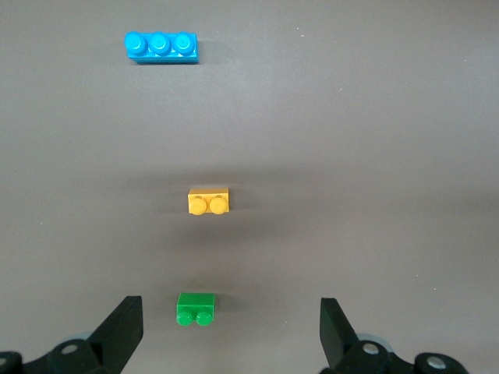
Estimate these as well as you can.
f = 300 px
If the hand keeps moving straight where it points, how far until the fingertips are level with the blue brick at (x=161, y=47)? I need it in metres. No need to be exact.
0.26 metres
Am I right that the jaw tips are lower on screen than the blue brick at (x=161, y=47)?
yes
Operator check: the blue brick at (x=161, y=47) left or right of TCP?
left
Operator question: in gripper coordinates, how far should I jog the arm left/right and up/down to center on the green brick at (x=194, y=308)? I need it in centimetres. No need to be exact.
left by 9 centimetres / down by 17 centimetres
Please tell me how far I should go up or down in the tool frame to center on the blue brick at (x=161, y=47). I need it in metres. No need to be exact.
up by 0.23 metres
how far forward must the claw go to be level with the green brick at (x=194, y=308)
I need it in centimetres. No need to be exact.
33 centimetres
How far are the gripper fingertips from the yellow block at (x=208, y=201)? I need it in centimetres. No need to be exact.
31 centimetres
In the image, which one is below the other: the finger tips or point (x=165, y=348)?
point (x=165, y=348)
